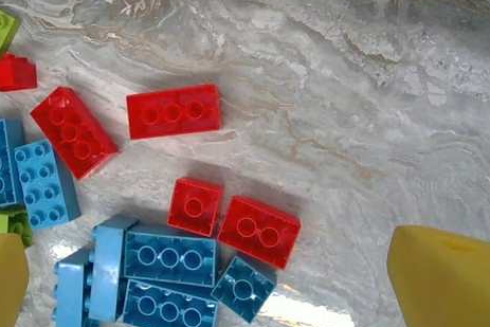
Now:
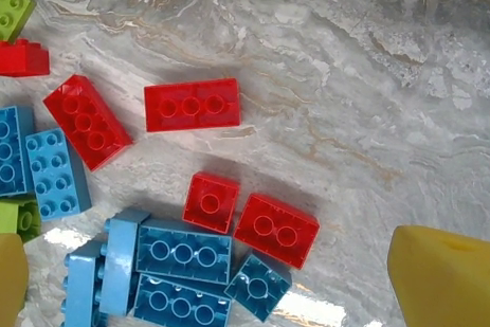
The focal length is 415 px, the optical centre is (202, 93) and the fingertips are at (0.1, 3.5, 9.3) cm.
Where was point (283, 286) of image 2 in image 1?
[268, 287]
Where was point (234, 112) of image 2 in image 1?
[215, 117]
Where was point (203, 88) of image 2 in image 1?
[184, 94]
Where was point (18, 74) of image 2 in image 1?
[6, 88]
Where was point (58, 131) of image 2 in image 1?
[46, 142]
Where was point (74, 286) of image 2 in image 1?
[64, 293]
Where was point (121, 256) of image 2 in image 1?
[108, 263]
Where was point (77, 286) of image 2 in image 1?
[67, 293]
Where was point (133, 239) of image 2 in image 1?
[120, 245]
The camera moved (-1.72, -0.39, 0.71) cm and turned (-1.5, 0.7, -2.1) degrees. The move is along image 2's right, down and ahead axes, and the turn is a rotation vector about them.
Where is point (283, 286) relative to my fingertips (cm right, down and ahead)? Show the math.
In image 1: (268, 287)
Lens distortion: small
Corrected for the turn = (268, 287) rotated by (1.5, -0.7, 2.1) degrees = (255, 276)
Disparity in x = 255 - 283 = -28 px
Pixels from centre = 255 - 202 = 53 px
Depth = (focal length * move right - pixels from centre * move ahead) / disparity = (415 * (-1.72) - 53 * 0.71) / (-28) = (-713.8 - 37.63) / (-28) = -751.43 / (-28) = 26.8 cm
Right of the camera = (x - centre x) * depth / focal length = (283 - 202) * 26.8 / 415 = 5.2 cm
Down from the camera = (y - centre y) * depth / focal length = (286 - 93) * 26.8 / 415 = 12.5 cm
From the fingertips = (right, down, depth) - fingertips = (5.2, 12.5, 26.8) - (0.1, 3.5, 9.3) = (5.1, 9.0, 17.5) cm
Would closing now pinch that exact spot? no
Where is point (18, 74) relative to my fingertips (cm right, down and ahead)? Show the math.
In image 1: (6, 88)
Lens distortion: small
Corrected for the turn = (6, 88) rotated by (1.5, -0.7, 2.1) degrees = (0, 70)
Disparity in x = 0 - 18 = -18 px
Pixels from centre = 0 - 202 = -202 px
Depth = (focal length * move right - pixels from centre * move ahead) / disparity = (415 * (-1.72) - (-202) * 0.71) / (-18) = (-713.8 - (-143.42)) / (-18) = -570.38 / (-18) = 31.7 cm
Right of the camera ≈ -14.2 cm
Down from the camera ≈ -1.5 cm
From the fingertips = (right, down, depth) - fingertips = (-14.2, -1.5, 31.7) - (0.1, 3.5, 9.3) = (-14.3, -5.0, 22.4) cm
Would closing now pinch that exact spot? no
